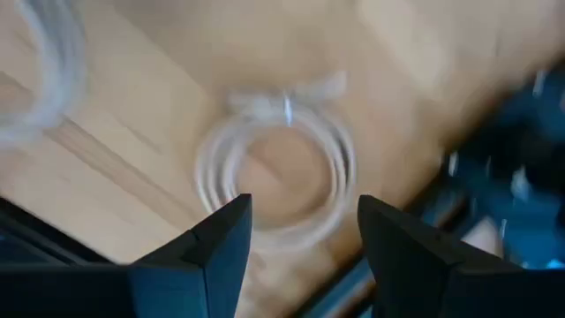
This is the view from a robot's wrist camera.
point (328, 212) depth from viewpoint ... 0.294 m.
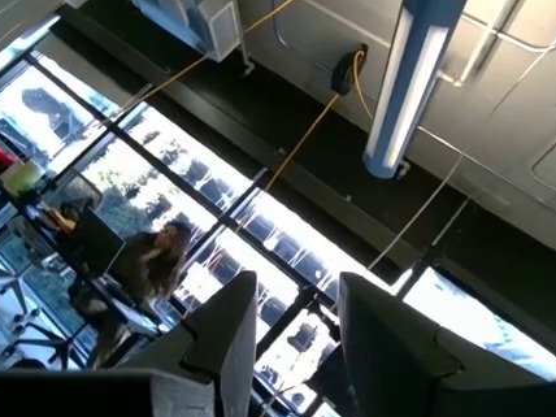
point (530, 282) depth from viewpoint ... 3.290 m.
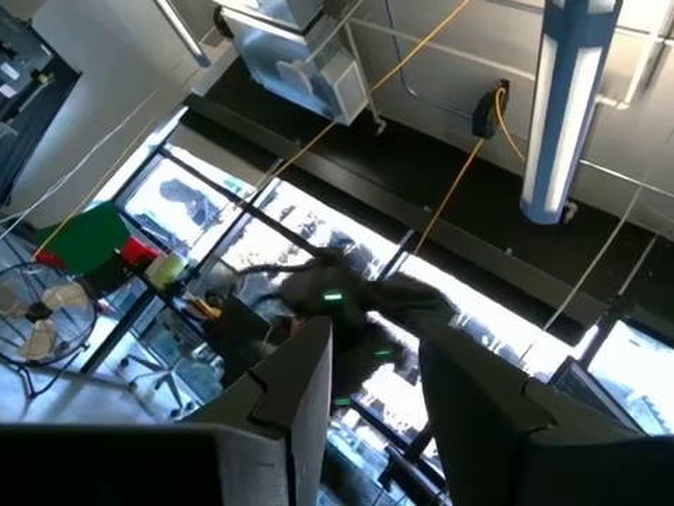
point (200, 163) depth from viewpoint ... 4.361 m.
